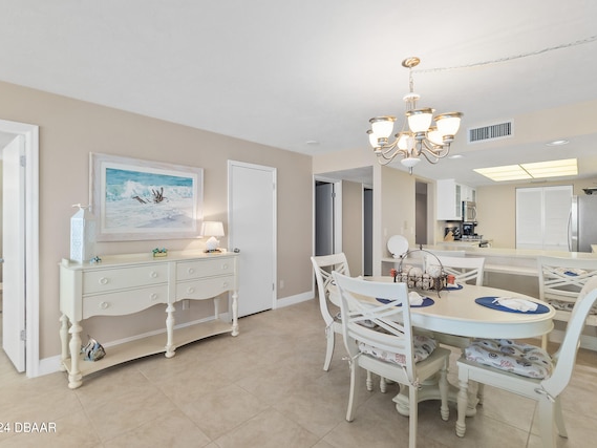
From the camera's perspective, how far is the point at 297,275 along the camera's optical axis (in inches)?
183

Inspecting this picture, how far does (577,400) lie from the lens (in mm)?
2025

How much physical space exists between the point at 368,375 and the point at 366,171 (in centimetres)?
313

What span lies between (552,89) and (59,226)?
14.0 ft

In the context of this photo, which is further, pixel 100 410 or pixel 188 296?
pixel 188 296

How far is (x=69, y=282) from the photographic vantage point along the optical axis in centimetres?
234

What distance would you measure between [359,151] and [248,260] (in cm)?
218

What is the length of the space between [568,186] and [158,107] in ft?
23.2

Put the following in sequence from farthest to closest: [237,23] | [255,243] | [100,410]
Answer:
[255,243] > [100,410] > [237,23]

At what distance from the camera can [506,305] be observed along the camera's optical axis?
173cm

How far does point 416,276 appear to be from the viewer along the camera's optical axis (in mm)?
2190

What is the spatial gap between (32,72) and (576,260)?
4574 millimetres

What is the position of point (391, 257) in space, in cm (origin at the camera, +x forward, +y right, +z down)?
(409, 131, 47)

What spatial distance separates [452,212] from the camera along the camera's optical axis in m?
5.19

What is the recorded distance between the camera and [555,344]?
9.80ft

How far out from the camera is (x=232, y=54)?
1.94 metres

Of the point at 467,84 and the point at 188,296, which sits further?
the point at 188,296

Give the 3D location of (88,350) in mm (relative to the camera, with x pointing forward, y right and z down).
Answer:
(2524, -1754, 1063)

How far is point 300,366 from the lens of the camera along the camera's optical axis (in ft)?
8.52

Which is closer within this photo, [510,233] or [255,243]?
[255,243]

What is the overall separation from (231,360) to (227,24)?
262 centimetres

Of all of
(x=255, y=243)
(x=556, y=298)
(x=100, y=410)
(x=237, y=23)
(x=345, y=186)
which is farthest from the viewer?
(x=345, y=186)

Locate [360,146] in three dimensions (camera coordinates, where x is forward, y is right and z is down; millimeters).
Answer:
(4111, 875, -1092)
